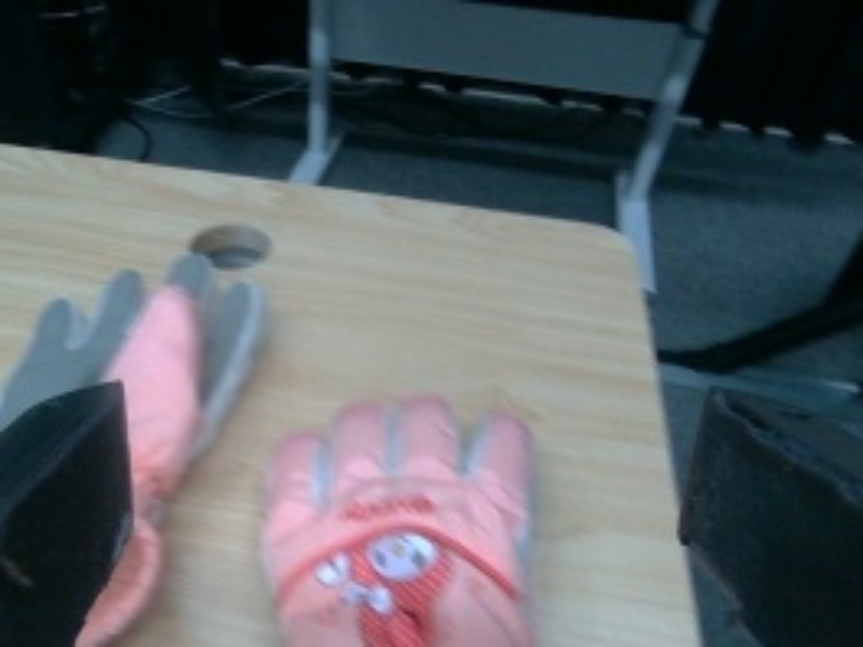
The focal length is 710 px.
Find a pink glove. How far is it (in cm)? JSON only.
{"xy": [397, 530], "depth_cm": 24.2}
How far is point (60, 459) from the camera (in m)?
0.07
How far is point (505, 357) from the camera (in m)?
0.38
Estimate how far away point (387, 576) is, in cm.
24.0
